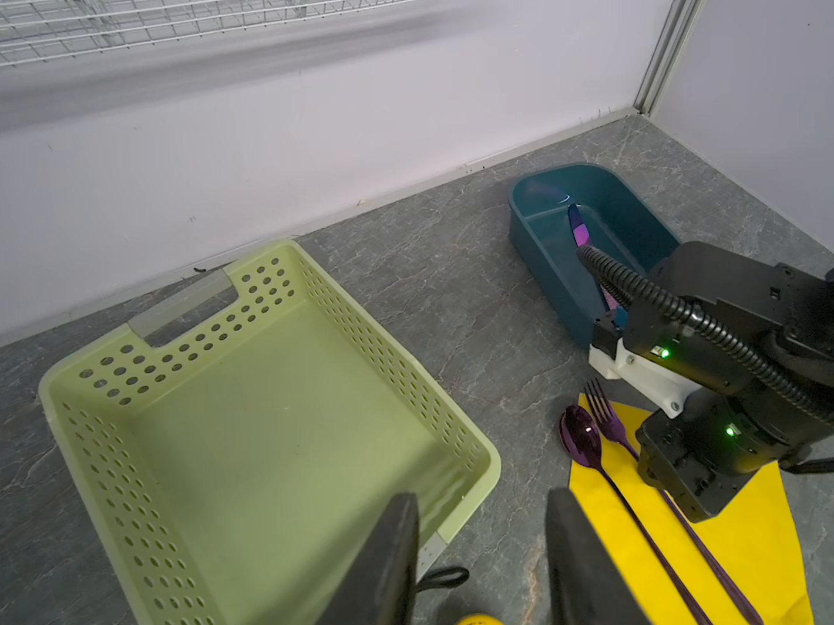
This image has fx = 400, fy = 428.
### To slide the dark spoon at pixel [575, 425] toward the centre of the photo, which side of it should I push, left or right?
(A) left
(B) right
B

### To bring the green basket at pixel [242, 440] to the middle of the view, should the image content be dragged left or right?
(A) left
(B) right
B

